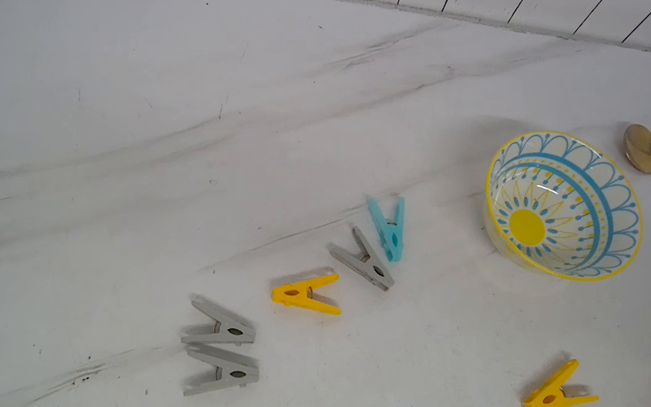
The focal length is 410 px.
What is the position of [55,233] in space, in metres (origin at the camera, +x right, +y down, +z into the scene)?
(-0.224, 0.023, 0.314)

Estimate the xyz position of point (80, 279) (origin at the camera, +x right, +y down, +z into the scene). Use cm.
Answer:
(-19.7, 5.7, 30.3)

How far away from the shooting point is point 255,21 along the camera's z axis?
450mm

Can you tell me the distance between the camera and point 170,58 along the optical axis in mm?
410

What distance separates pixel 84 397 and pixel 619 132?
0.540 meters

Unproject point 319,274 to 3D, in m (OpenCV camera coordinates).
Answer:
(-0.006, 0.056, 0.345)

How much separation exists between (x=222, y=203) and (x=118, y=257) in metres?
0.097

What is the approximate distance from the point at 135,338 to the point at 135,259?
6.1cm

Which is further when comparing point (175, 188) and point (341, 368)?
point (175, 188)

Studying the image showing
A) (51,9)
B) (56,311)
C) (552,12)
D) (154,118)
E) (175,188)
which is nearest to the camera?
(56,311)

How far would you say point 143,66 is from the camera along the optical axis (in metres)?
0.401

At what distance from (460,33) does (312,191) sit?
248 millimetres

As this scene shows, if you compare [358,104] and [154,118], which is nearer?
[154,118]

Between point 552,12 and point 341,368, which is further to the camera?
point 552,12

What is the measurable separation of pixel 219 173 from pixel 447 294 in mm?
218

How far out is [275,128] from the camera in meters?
0.398

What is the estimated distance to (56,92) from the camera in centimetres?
37.0

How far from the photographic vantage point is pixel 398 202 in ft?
1.276

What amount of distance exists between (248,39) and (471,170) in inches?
9.88

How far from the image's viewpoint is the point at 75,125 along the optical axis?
1.180ft

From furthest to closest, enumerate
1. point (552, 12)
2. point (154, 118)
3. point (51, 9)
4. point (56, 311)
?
point (552, 12) → point (51, 9) → point (154, 118) → point (56, 311)

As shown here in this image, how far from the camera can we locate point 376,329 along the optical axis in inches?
13.16

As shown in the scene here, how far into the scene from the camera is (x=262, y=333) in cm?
31.4
